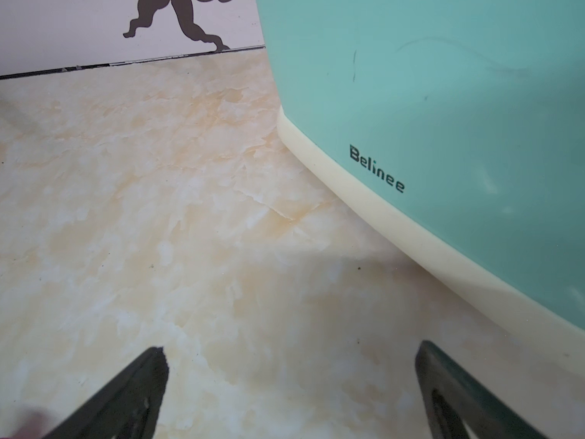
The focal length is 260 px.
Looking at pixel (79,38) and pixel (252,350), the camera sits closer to pixel (252,350).
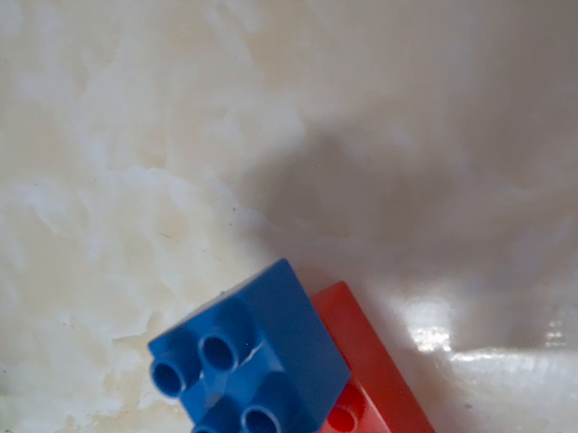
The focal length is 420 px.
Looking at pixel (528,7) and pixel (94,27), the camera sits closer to pixel (528,7).
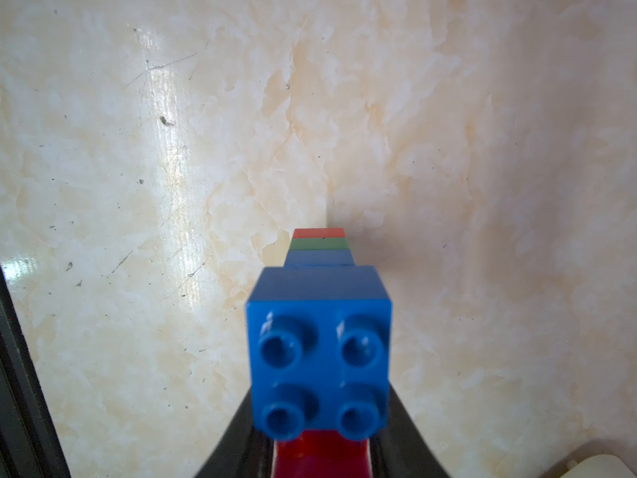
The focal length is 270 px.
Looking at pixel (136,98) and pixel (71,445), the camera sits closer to pixel (136,98).
